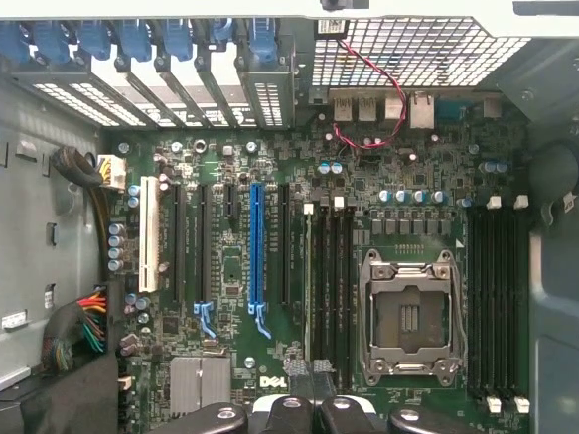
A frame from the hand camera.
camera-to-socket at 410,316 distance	30 cm.
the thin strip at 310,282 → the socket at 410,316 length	8 cm.
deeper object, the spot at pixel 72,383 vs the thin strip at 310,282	The thin strip at 310,282.
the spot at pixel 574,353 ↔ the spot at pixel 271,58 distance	26 cm.
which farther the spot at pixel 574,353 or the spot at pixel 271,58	The spot at pixel 574,353.
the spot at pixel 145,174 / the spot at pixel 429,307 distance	24 cm.
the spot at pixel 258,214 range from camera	30 cm.
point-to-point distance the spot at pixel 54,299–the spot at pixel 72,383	6 cm.
